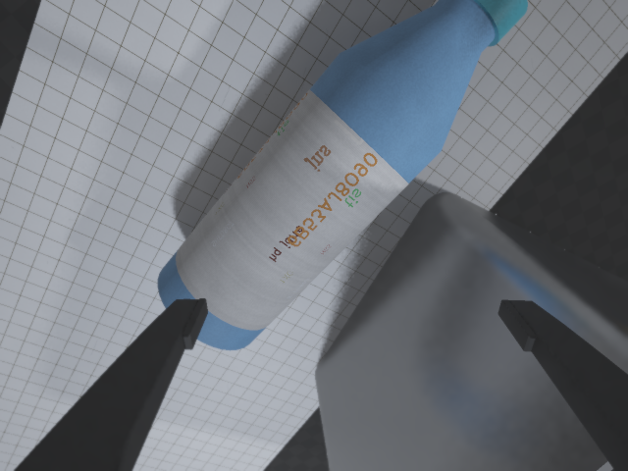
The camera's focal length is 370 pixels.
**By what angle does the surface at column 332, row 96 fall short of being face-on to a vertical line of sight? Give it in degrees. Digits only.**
56

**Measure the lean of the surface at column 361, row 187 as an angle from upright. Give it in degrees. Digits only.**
81

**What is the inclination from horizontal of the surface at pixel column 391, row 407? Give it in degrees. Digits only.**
90

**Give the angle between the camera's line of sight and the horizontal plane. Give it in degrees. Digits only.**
62

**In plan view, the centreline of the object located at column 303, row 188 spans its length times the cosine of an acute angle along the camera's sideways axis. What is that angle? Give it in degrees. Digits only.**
48

